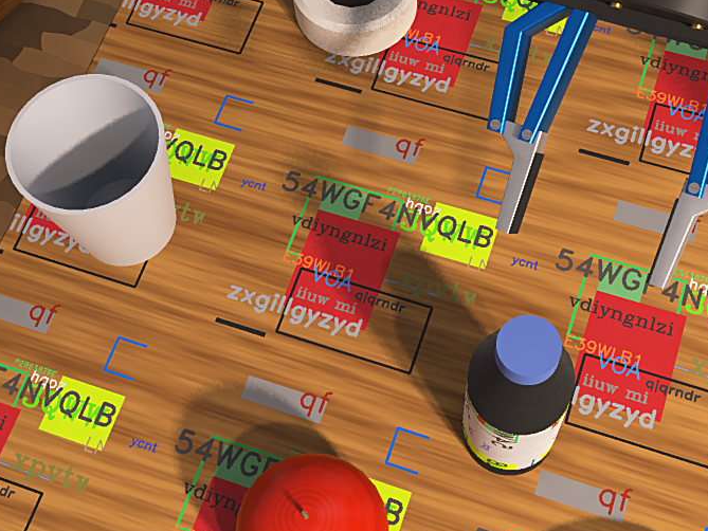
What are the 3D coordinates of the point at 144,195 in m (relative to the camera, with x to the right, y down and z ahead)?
(-0.116, -0.039, 0.645)

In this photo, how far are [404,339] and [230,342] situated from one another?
0.346 ft

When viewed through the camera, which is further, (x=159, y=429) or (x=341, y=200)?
(x=341, y=200)

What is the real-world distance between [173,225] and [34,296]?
96 millimetres

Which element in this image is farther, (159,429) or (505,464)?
(159,429)

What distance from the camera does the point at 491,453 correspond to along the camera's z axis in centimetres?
62.9

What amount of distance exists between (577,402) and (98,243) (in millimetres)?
294

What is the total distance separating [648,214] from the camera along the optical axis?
0.723 metres

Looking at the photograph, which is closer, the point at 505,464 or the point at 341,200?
the point at 505,464

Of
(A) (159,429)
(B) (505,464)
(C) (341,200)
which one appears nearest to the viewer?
(B) (505,464)

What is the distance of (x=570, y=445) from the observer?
0.669 meters

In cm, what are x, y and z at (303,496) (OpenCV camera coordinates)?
(-2.6, 11.7, 59.1)

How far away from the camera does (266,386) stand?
27.26 inches

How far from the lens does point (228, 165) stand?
752 mm

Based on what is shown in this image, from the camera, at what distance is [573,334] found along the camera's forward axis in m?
0.695

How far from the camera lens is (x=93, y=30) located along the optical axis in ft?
5.954

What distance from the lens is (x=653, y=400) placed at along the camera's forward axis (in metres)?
0.676

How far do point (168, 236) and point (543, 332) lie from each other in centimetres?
28.2

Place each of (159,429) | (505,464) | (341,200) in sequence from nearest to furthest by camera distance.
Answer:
(505,464), (159,429), (341,200)

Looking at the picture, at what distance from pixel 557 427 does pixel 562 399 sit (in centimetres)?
4.2

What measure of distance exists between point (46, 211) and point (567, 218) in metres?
0.314

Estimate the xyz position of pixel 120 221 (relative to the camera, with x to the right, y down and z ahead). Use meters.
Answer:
(-0.131, -0.025, 0.653)

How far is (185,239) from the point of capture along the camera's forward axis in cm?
73.3
